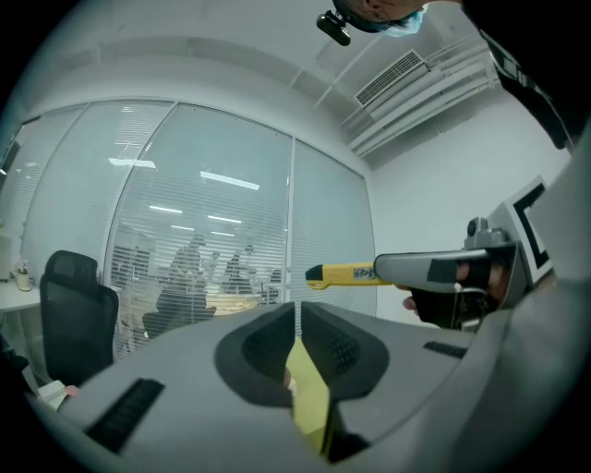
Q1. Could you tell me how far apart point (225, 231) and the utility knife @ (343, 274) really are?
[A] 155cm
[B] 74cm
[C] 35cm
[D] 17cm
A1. B

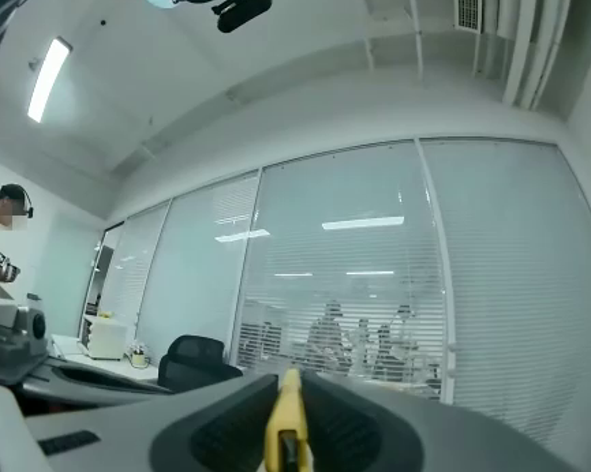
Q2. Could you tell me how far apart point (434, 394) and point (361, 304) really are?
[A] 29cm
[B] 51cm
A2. B

